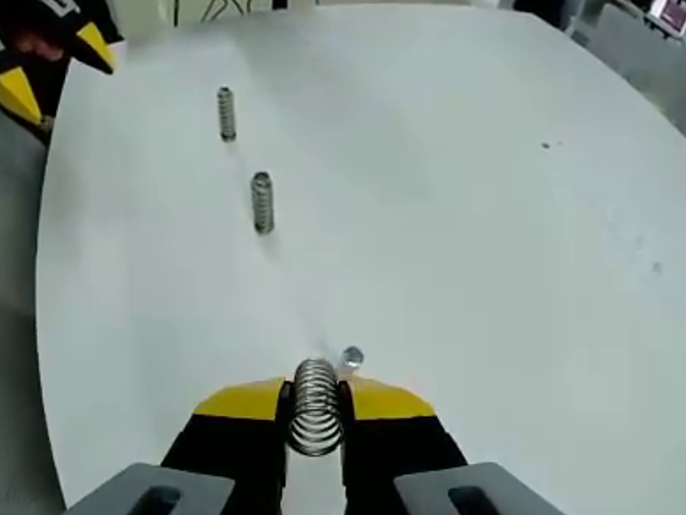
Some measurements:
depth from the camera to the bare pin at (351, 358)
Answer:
Approximately 19.3 cm.
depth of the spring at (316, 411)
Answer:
Approximately 11.1 cm.
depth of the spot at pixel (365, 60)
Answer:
Approximately 48.8 cm.
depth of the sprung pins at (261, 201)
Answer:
Approximately 26.9 cm.
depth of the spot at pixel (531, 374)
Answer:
Approximately 25.8 cm.
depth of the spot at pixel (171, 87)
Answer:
Approximately 40.6 cm.
